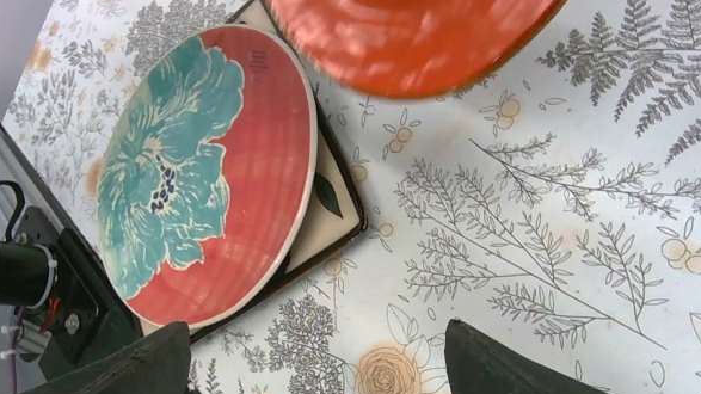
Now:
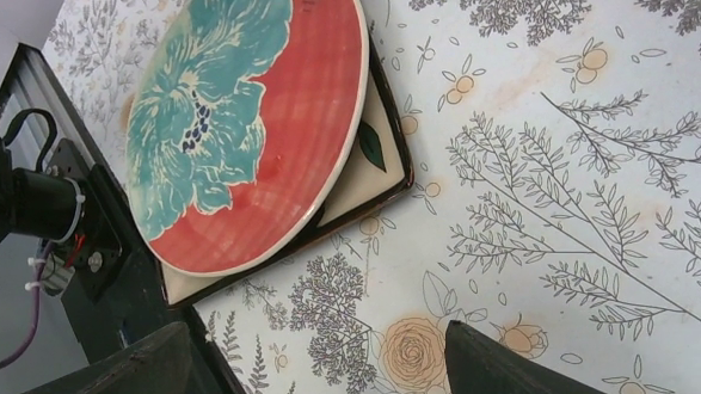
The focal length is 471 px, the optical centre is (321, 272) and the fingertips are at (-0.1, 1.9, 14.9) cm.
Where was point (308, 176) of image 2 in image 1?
[273, 227]
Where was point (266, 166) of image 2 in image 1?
[233, 220]
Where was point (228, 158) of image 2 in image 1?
[196, 215]
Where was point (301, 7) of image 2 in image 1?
[252, 76]
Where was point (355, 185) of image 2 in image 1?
[316, 232]
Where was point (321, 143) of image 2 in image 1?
[281, 196]
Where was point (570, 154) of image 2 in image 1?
[500, 190]
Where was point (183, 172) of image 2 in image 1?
[154, 231]
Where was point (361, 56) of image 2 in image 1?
[309, 117]
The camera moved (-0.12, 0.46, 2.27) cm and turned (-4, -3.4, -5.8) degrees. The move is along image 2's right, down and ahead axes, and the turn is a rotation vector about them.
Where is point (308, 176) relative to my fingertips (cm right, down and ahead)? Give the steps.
In image 1: (273, 227)
Lens distortion: small
Without the rotation = (273, 227) rotated by (4, 3.4, 5.8) degrees = (307, 191)
Disparity in y = 191 - 176 = 15 px
Pixels from centre = 191 - 272 = -81 px
Depth = (focal length * move down - pixels from centre * move ahead) / disparity = (471 * 0.46 - (-81) * 2.27) / 15 = (216.66 - (-183.87)) / 15 = 400.53 / 15 = 26.7 cm
Right of the camera = (x - centre x) * depth / focal length = (308 - 321) * 26.7 / 471 = -0.7 cm
Down from the camera = (y - centre y) * depth / focal length = (176 - 272) * 26.7 / 471 = -5.4 cm
Offset = (right, down, depth) - fingertips = (-0.7, -5.4, 26.7) - (-0.1, 1.9, 14.9) = (-0.6, -7.3, 11.8) cm
Between the fingers? no
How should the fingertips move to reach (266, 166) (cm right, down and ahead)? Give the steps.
In image 1: (233, 220)
Lens distortion: small
Without the rotation = (233, 220) rotated by (4, 3.4, 5.8) degrees = (268, 180)
Disparity in y = 180 - 166 = 14 px
Pixels from centre = 180 - 272 = -92 px
Depth = (focal length * move down - pixels from centre * move ahead) / disparity = (471 * 0.46 - (-92) * 2.27) / 14 = (216.66 - (-208.84)) / 14 = 425.5 / 14 = 30.4 cm
Right of the camera = (x - centre x) * depth / focal length = (266 - 321) * 30.4 / 471 = -3.5 cm
Down from the camera = (y - centre y) * depth / focal length = (166 - 272) * 30.4 / 471 = -6.8 cm
Offset = (right, down, depth) - fingertips = (-3.5, -6.8, 30.4) - (-0.1, 1.9, 14.9) = (-3.4, -8.7, 15.5) cm
Between the fingers? no
